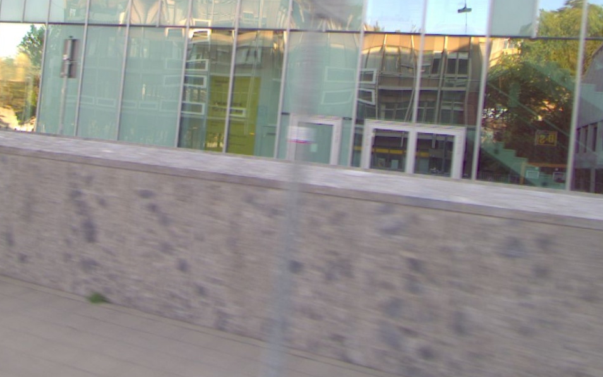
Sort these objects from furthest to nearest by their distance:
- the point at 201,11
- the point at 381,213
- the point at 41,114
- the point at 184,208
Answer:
the point at 41,114, the point at 201,11, the point at 184,208, the point at 381,213

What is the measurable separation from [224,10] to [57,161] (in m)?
12.9

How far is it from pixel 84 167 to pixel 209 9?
43.2 feet

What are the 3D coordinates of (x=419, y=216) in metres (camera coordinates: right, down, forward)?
(0.81, 0.18, 4.58)

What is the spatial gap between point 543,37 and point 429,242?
1248 centimetres

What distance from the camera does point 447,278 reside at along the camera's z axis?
4.53 meters

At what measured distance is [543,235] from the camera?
14.4 feet

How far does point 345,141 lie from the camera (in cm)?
1661

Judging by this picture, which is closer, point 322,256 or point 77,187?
point 322,256

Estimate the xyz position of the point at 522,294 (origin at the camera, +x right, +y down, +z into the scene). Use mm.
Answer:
(1408, 654, 4392)

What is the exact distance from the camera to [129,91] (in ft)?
59.3

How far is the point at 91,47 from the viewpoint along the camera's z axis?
18.4 metres

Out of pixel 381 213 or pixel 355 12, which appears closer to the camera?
pixel 355 12

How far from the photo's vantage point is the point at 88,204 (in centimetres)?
518

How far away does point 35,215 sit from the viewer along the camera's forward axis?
5310mm

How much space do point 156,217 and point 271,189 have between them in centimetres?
102

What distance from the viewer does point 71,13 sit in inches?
728

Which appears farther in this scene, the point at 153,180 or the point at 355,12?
the point at 153,180

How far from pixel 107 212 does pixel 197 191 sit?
0.86m

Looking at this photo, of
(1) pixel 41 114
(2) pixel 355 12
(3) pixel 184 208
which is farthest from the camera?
(1) pixel 41 114

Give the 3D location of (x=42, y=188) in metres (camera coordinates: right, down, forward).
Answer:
(-2.30, 0.01, 5.28)

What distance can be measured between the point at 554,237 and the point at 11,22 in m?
19.1

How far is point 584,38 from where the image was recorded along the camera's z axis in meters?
15.3
